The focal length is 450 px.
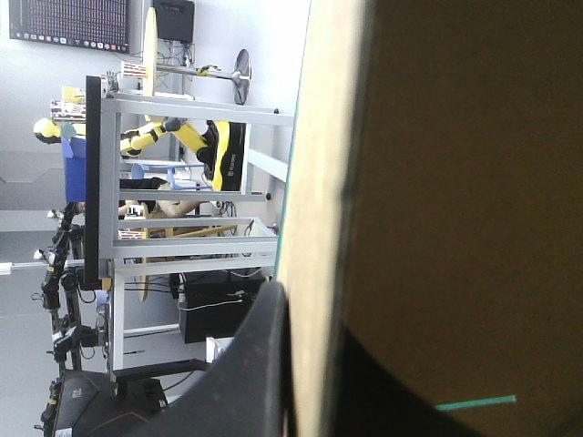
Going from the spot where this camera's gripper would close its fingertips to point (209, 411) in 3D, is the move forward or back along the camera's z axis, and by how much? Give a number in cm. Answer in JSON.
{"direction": "back", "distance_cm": 5.6}

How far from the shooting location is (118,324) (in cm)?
201.3

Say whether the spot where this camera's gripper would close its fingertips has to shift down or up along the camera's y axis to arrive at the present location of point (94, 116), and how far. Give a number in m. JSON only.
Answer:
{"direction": "up", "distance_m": 0.304}

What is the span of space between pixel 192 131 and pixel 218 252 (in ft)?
5.836

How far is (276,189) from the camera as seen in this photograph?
9.707 ft

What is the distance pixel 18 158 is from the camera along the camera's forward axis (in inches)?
192.64

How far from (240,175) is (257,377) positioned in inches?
129.49

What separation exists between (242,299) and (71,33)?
13.201 ft

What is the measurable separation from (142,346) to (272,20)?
2.236 meters

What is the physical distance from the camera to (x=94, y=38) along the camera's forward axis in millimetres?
5031

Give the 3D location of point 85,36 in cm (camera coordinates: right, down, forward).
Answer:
(-222.5, -175.2, 499.4)

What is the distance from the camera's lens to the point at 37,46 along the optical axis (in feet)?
15.868

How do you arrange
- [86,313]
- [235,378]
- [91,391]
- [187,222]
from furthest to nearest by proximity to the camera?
1. [187,222]
2. [86,313]
3. [91,391]
4. [235,378]

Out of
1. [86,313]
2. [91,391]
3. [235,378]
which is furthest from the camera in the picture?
[86,313]

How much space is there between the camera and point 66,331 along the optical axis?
2133 mm

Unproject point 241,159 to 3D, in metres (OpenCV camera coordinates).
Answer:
(-0.336, -0.265, 3.275)

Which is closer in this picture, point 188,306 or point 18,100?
point 188,306

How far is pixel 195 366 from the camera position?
1.799 metres

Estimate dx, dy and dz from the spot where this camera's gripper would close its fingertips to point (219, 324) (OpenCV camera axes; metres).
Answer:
(-0.361, 0.650, 2.270)

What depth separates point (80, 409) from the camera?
1.498 meters

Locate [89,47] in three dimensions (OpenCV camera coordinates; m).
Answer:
(-2.195, -1.647, 5.038)

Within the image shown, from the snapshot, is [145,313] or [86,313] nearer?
[86,313]

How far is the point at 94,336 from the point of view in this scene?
98.70 inches

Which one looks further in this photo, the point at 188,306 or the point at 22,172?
the point at 22,172

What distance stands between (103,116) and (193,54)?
3.804m

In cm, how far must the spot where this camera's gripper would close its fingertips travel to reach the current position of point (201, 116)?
175.5

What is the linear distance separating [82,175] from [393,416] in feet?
6.585
